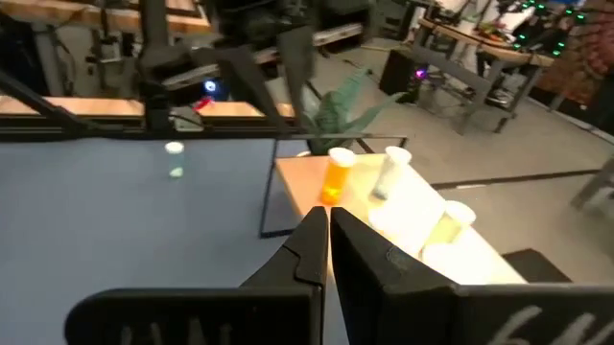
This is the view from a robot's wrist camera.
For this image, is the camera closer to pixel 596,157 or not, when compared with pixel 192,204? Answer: nope
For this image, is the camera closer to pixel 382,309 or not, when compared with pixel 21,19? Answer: yep
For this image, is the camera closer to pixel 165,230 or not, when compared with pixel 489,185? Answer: yep
